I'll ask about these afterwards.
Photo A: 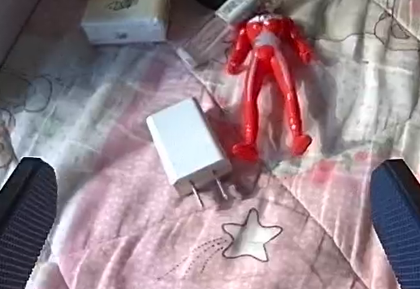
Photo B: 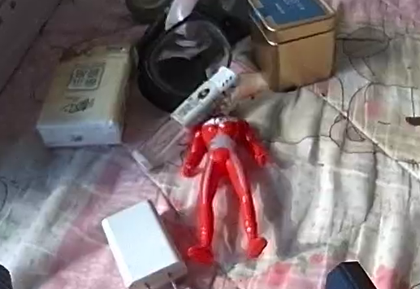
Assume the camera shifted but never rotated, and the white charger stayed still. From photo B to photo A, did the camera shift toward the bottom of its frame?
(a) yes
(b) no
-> (a) yes
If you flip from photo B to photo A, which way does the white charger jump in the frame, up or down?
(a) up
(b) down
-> (a) up
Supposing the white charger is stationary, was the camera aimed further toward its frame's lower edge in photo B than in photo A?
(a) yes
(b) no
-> (b) no
